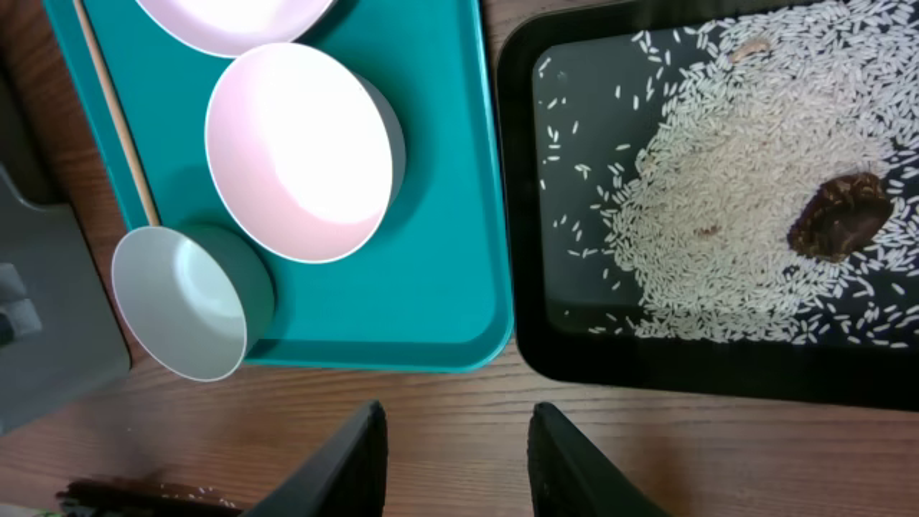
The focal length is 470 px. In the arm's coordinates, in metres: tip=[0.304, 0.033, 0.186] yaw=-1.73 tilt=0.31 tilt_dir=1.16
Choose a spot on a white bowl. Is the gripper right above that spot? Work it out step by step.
White bowl: at (305, 144)
Going straight down, the gripper lands at: (556, 207)
Gap right in the picture ≈ -0.159 m
Gap up in the picture ≈ 0.030 m
Picture right, in the arm's axes = (cos(yaw), sin(yaw)) = (cos(-1.73), sin(-1.73)) = (-0.159, -0.987)
Picture up, in the arm's axes = (-sin(yaw), cos(yaw)) = (0.987, -0.159)
Move = gap right × picture right + gap up × picture up = -0.159 × (-0.159, -0.987) + 0.030 × (0.987, -0.159) = (0.055, 0.152) m
Goal = tip + move = (0.304, 0.033) + (0.055, 0.152) = (0.359, 0.185) m
Distance to move = √(0.055² + 0.152²) = 0.162 m
Lined up (within 0.02 m)? 0.162 ≥ 0.02, so no
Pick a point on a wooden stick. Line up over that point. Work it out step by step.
Wooden stick: at (109, 94)
Going straight down, the gripper lands at: (556, 207)
Gap right in the picture ≈ -0.330 m
Gap up in the picture ≈ 0.060 m
Picture right, in the arm's axes = (cos(yaw), sin(yaw)) = (cos(-1.73), sin(-1.73)) = (-0.159, -0.987)
Picture up, in the arm's axes = (-sin(yaw), cos(yaw)) = (0.987, -0.159)
Move = gap right × picture right + gap up × picture up = -0.330 × (-0.159, -0.987) + 0.060 × (0.987, -0.159) = (0.112, 0.316) m
Goal = tip + move = (0.304, 0.033) + (0.112, 0.316) = (0.416, 0.349) m
Distance to move = √(0.112² + 0.316²) = 0.335 m
Lined up before the move (within 0.02 m)? 0.335 ≥ 0.02, so no
